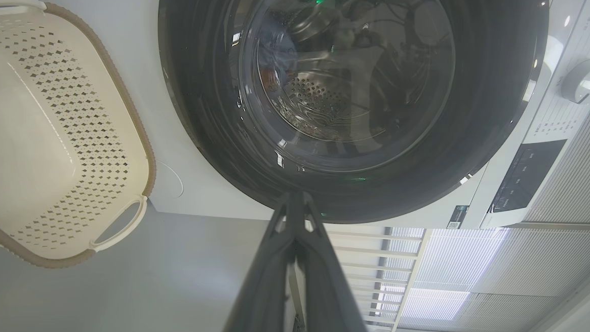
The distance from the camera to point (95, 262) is 459 millimeters.
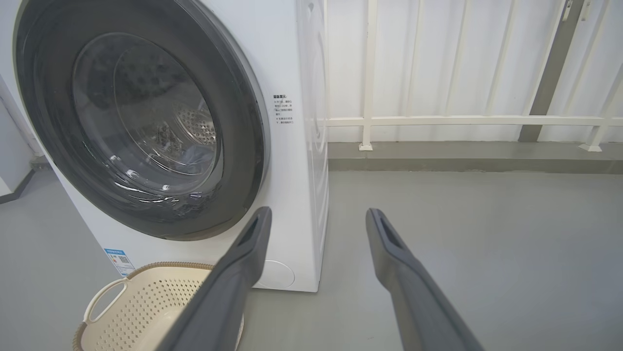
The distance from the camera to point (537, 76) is 1062 millimeters.
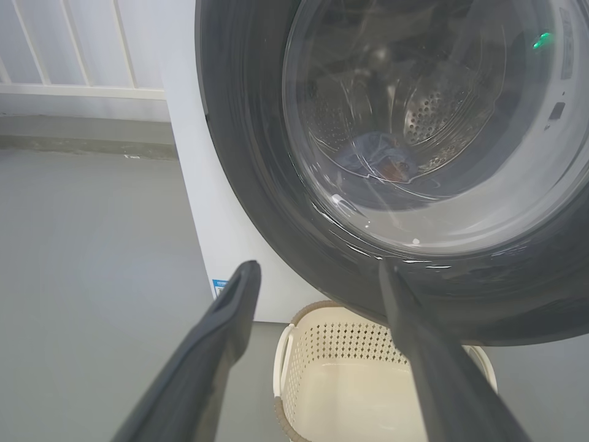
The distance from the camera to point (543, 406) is 462 millimeters.
